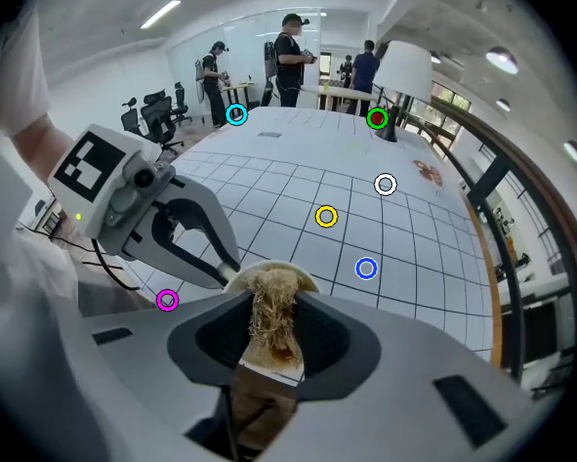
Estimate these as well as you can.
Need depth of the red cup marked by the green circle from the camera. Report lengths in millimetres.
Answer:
around 530 millimeters
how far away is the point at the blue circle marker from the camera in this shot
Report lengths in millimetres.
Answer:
around 217 millimeters
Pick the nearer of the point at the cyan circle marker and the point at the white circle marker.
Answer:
the point at the white circle marker
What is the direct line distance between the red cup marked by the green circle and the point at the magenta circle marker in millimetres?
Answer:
around 946 millimeters
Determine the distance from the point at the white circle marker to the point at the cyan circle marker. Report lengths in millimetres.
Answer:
around 3892 millimeters
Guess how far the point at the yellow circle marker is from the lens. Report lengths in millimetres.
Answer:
around 271 millimeters
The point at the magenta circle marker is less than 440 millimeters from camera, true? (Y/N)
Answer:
Y
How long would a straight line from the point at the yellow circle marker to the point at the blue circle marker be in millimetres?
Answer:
around 113 millimeters
